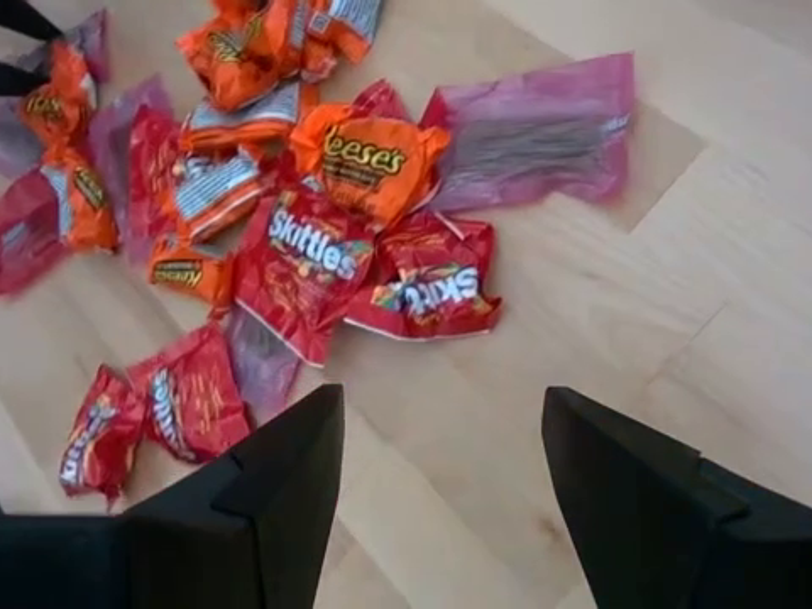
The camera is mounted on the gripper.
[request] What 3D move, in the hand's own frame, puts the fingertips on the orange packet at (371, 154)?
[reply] 0.022 m left, 0.034 m up and 0.160 m forward.
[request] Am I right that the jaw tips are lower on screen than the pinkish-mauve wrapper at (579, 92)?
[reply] Yes.
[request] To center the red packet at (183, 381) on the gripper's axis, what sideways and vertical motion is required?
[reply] 0.127 m left and 0.086 m down.
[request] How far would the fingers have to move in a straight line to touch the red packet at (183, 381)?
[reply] 0.227 m.
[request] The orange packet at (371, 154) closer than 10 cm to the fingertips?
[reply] No.
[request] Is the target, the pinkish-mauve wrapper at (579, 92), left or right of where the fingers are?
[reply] Right.
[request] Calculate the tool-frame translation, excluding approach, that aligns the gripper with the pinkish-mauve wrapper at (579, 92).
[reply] 0.069 m right and 0.060 m up.
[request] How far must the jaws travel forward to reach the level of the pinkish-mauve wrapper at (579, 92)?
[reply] 0.161 m.
